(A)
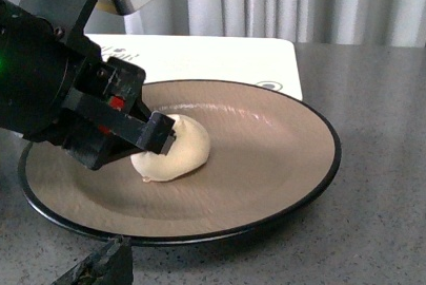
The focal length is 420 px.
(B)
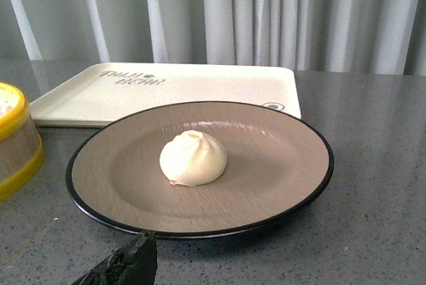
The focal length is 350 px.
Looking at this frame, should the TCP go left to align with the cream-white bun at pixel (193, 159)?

yes

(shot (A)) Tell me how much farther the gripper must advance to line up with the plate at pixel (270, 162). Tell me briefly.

20.0cm from the fingertips.

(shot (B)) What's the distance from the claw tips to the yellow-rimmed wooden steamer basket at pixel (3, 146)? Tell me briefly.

32.3cm, roughly.

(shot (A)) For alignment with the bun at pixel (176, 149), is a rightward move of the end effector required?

no

